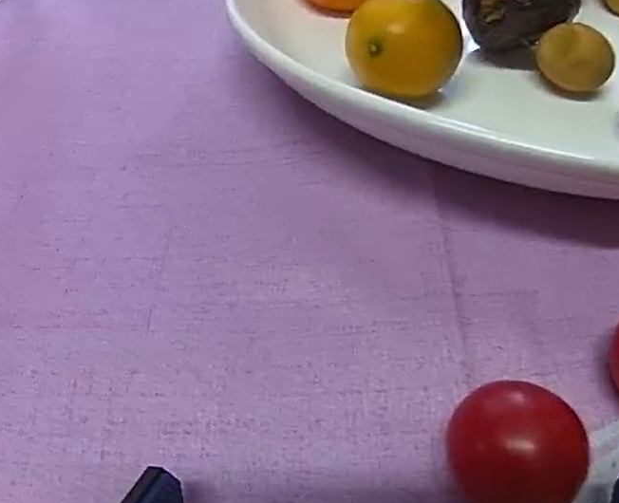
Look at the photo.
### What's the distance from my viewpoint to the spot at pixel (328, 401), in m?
0.132 m

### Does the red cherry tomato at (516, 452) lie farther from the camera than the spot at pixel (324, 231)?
no

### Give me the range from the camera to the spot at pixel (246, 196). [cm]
17.7 cm

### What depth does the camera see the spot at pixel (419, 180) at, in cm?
17.5 cm

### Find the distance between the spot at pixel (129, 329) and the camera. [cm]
15.0 cm

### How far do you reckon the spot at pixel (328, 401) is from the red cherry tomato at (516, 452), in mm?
48 mm

